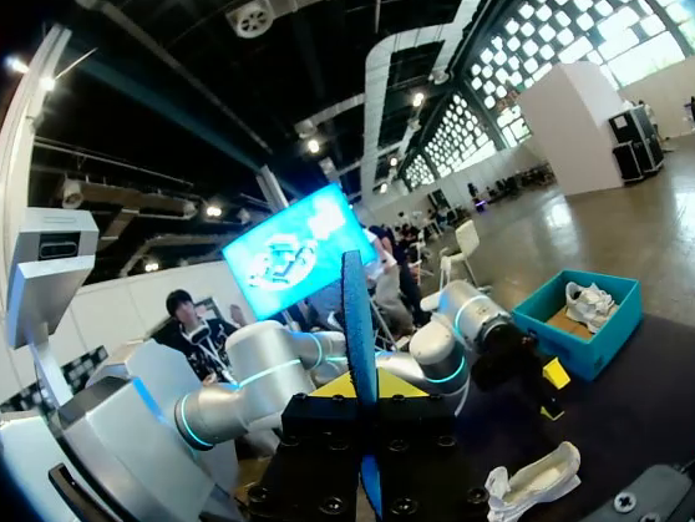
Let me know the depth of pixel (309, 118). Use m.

Around 5.615 metres.

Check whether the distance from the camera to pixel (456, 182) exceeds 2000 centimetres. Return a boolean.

False

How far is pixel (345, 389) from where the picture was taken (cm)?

Around 9.7 centimetres.

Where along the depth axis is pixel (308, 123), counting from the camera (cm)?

Around 572.8 centimetres.

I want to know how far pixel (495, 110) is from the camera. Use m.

Around 5.702 metres.

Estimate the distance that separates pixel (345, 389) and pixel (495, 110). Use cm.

Around 823.0 centimetres.

